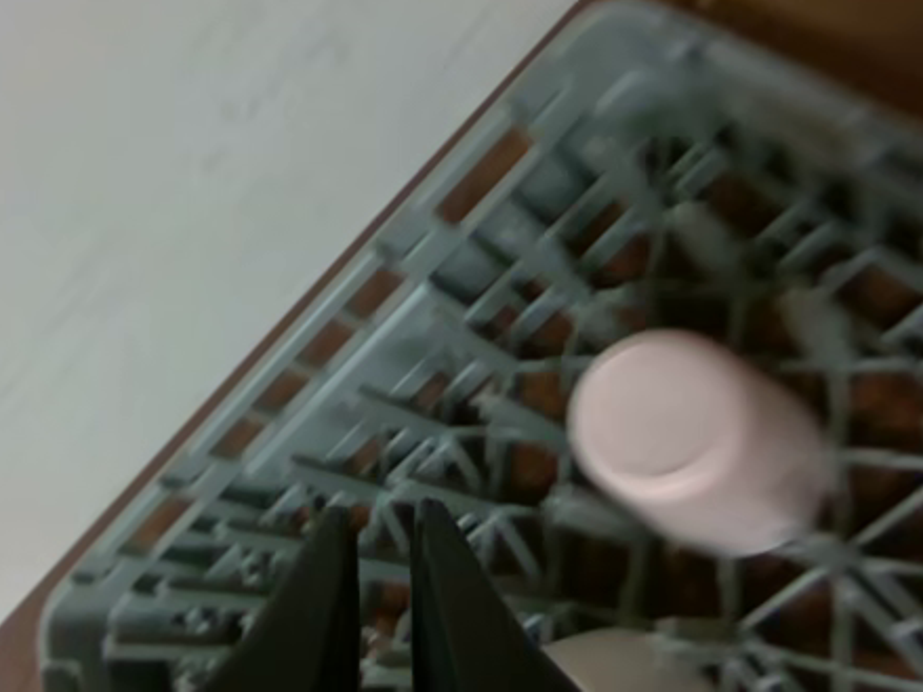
### Would the grey rack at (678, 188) remain out ahead of the end effector after it moves 63 cm forward?
(A) Yes
(B) No
B

### Give me the side offset to the grey rack, measured from the fingertips.
(A) left: 15.3 cm
(B) right: 15.3 cm
B

